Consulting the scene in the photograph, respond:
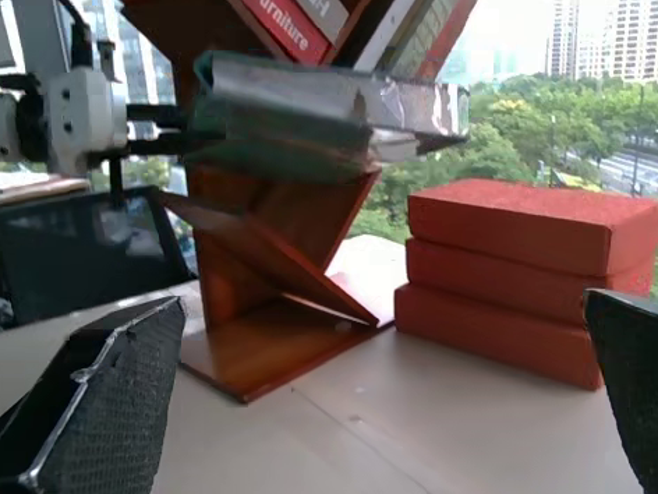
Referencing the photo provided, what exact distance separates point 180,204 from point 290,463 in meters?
0.269

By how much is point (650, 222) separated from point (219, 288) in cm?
44.5

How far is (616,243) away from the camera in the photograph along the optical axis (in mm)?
443

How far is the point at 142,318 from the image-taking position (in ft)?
0.277

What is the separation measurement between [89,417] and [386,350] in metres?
0.518

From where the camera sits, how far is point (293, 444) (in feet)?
1.437

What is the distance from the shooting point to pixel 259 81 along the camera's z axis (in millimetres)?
323

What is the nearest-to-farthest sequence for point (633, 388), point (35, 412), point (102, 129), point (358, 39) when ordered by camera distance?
1. point (35, 412)
2. point (633, 388)
3. point (102, 129)
4. point (358, 39)

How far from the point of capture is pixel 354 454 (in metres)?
0.422

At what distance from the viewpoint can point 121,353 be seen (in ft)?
0.248

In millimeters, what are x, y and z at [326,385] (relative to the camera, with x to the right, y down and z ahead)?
(-2, 130, 516)

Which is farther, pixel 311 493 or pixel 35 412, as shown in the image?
pixel 311 493

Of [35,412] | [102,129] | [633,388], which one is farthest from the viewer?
[102,129]

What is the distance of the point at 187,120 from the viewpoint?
1.316 ft

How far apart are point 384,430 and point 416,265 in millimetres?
203

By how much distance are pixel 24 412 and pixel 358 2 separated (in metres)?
0.479

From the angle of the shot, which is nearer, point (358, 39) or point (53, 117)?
point (53, 117)

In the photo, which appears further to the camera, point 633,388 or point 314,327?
point 314,327

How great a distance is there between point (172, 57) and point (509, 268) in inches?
14.84

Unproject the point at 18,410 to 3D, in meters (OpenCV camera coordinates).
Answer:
(-0.036, 0.019, 0.063)

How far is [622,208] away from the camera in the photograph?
1.572 ft

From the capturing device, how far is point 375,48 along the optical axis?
0.500 meters

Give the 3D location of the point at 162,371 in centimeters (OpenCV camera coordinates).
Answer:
(-2.7, 2.0, 9.0)
